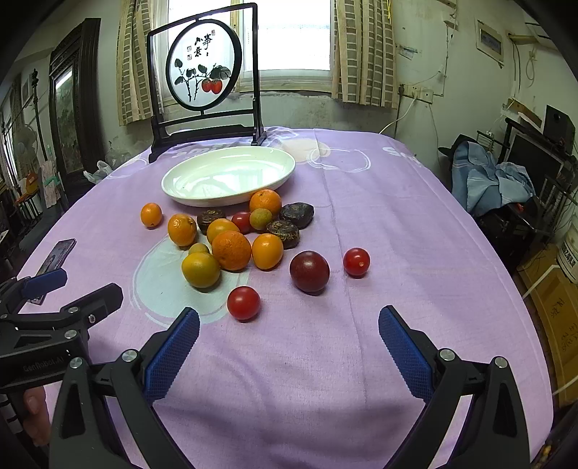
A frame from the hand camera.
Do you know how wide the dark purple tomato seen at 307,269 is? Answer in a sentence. To grasp the dark purple tomato seen at 307,269, the gripper must open about 37 mm.
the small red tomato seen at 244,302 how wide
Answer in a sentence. The physical width of the small red tomato seen at 244,302 comes out to 30 mm.
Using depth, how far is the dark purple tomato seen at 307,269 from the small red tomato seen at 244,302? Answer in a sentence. The segment joining the dark purple tomato seen at 307,269 and the small red tomato seen at 244,302 has a length of 65 mm.
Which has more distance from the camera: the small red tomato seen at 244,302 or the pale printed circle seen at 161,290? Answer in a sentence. Comparing the pale printed circle seen at 161,290 with the small red tomato seen at 244,302, the object at greater depth is the pale printed circle.
